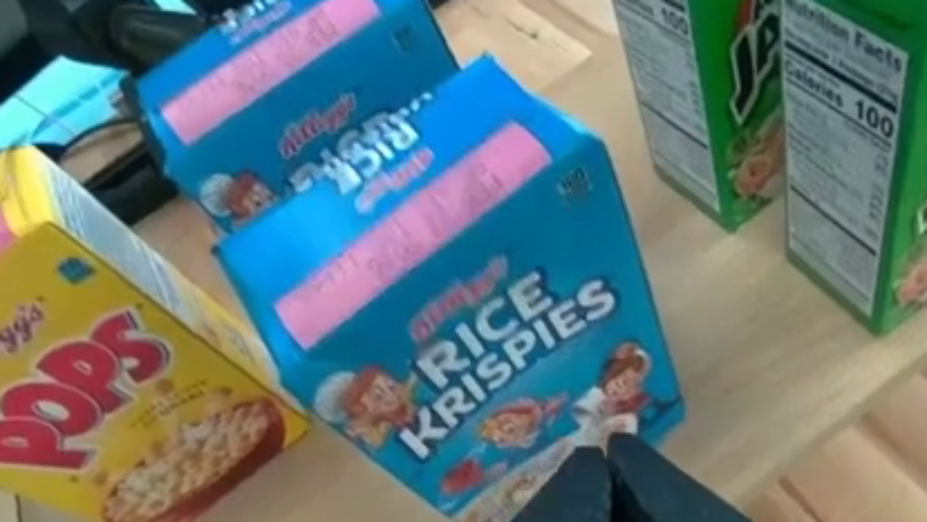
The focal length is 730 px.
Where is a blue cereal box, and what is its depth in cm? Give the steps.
Position in the image: (444, 290)
Edges: (328, 420), (625, 208)
Apparent size = √((625 − 328)² + (420 − 208)²) = 365 px
Real size ≈ 7.1 cm
Depth = focal length × real size / apparent size = 730 × 7.1 / 365 = 14.2 cm
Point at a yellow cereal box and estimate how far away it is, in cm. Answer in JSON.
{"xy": [25, 357], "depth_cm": 18.9}
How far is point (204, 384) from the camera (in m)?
0.227
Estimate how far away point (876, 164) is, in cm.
16.6
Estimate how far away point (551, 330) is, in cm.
15.7
